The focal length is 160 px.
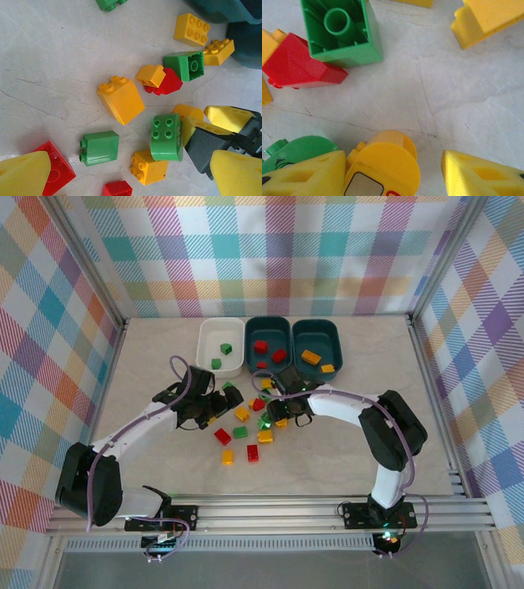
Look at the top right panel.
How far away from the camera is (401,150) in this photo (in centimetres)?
8.3

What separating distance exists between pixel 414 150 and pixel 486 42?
90mm

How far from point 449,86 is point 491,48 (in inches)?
1.52

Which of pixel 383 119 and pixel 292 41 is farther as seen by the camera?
pixel 383 119

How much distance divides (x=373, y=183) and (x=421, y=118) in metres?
0.054

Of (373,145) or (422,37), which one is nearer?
(373,145)

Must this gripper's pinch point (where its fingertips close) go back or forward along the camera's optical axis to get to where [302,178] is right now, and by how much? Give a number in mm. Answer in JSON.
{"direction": "back", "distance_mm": 21}

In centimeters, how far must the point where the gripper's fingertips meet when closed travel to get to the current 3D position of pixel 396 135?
1.5

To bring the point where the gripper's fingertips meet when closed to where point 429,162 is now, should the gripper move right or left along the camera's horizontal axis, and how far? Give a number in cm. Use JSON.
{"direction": "right", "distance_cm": 2.6}

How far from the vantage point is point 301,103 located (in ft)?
0.411

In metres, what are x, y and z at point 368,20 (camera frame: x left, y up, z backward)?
(0.011, 0.038, -0.077)

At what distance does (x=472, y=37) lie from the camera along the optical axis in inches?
3.62

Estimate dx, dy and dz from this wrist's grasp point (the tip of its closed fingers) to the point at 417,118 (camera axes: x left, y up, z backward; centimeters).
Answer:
(-1.8, 2.1, -2.4)

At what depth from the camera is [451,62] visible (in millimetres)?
113

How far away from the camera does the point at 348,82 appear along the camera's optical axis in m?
0.121

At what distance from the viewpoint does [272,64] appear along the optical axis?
9.3cm

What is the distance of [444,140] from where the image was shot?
0.378 feet

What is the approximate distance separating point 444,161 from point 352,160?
0.052 meters

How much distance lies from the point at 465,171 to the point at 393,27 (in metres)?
0.100

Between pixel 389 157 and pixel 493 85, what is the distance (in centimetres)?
8.7

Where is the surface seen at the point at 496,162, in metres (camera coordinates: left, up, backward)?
(-0.074, -0.045, -0.112)

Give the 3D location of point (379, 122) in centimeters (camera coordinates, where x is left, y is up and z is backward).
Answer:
(0.9, -1.8, -12.0)

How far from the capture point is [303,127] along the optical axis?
12.6 centimetres

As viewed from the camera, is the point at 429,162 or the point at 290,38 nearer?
the point at 290,38

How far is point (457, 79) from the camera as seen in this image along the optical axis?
113 mm
